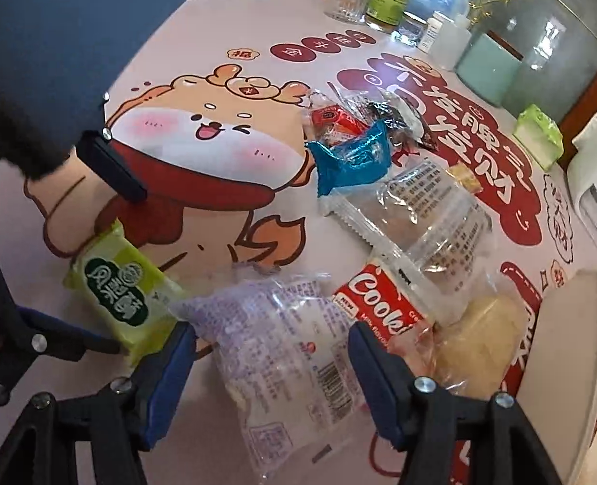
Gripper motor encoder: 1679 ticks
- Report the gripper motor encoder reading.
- 1679 ticks
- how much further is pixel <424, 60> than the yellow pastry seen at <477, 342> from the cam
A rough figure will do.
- 31 cm.
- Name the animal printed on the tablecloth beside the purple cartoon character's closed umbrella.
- There's no umbrella; the cartoon character is tan with a red scarf.
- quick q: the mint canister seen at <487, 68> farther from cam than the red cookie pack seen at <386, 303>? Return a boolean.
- True
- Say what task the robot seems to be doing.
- Picking up packaged snacks from a table
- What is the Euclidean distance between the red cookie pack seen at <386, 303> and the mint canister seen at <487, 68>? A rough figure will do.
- 54 cm.
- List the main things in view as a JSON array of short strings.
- ["robot gripper", "green snack packet", "clear packet with purple print", "red cookie pack", "blue foil pack", "clear packet with dark print", "yellow pastry in clear wrapper", "cartoon-printed table covering", "mint canister", "bottles"]
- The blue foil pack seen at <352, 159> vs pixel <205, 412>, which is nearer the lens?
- Pixel <205, 412>.
